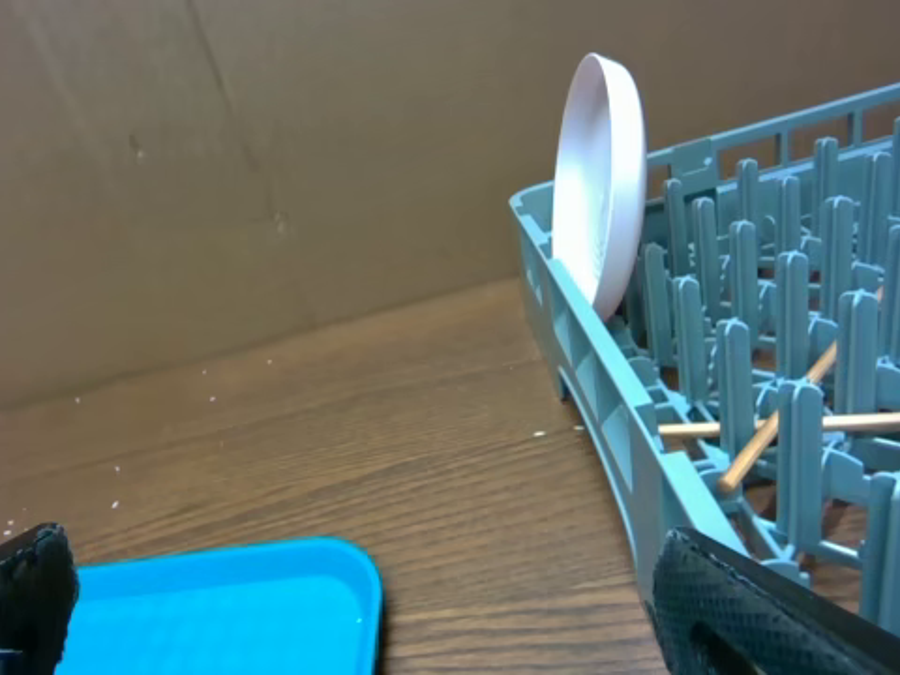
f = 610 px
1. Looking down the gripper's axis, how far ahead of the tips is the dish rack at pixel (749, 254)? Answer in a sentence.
Projected onto the approach axis, the distance from the fingertips to the dish rack at pixel (749, 254) comes to 28.6 centimeters.
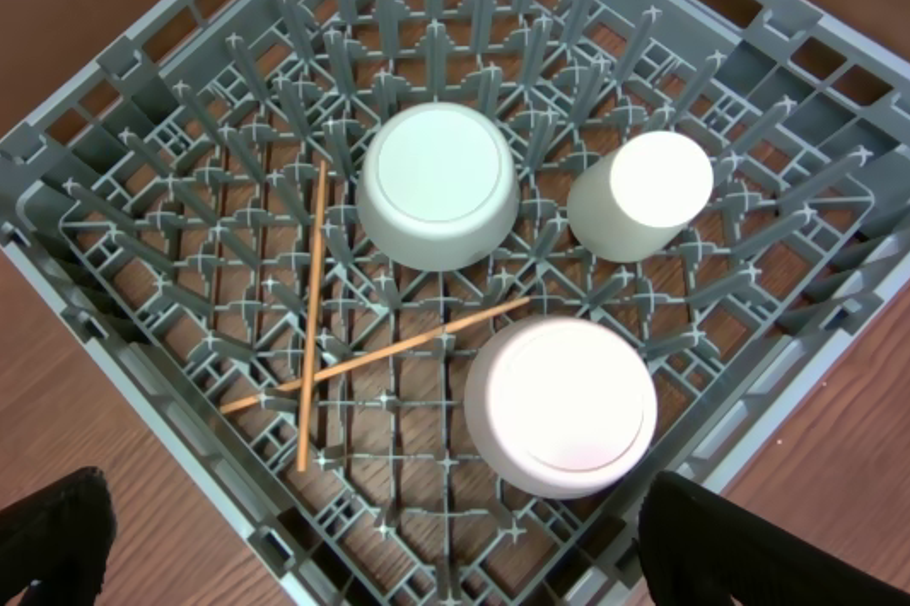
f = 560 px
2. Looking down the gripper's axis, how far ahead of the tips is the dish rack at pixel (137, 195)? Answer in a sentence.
Projected onto the approach axis, the distance from the fingertips to the dish rack at pixel (137, 195) comes to 38.6 centimeters.
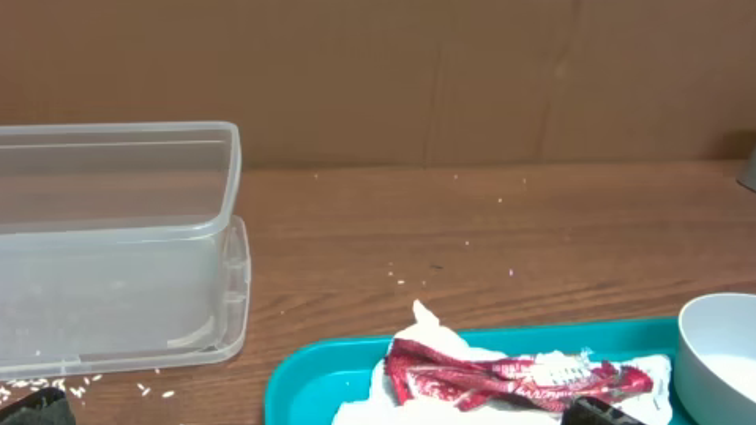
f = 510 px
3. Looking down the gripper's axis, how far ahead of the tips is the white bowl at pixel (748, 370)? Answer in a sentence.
Projected onto the approach axis, the distance from the fingertips to the white bowl at pixel (748, 370) comes to 18.4 centimeters.
